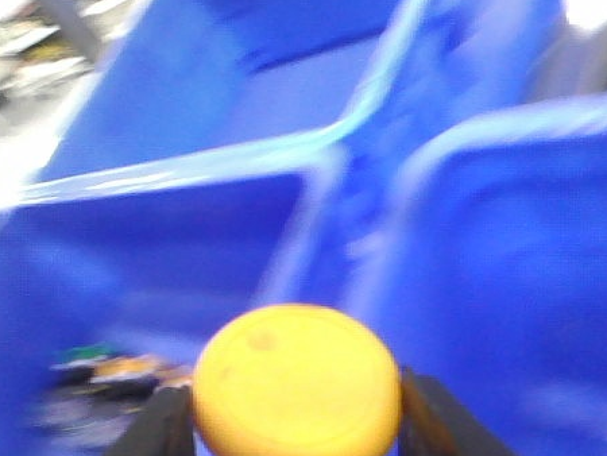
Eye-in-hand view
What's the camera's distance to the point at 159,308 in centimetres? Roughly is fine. 65
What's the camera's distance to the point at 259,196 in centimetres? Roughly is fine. 42
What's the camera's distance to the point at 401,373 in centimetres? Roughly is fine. 11
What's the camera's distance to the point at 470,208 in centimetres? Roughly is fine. 32
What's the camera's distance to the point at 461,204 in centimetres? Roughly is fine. 32
